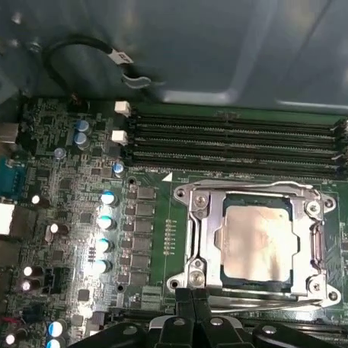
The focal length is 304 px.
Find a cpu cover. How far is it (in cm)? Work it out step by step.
Pixel: (200, 237)
Edges: (254, 184), (254, 308)
Span in the image = 308 - 184 = 124 px
Actual span ≈ 7.4 cm
Distance from the camera = focal length * actual span / span in the image = 304 * 7.4 / 124 = 18.1 cm
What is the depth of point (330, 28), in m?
0.14
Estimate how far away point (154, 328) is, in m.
0.11
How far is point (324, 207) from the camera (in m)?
0.19
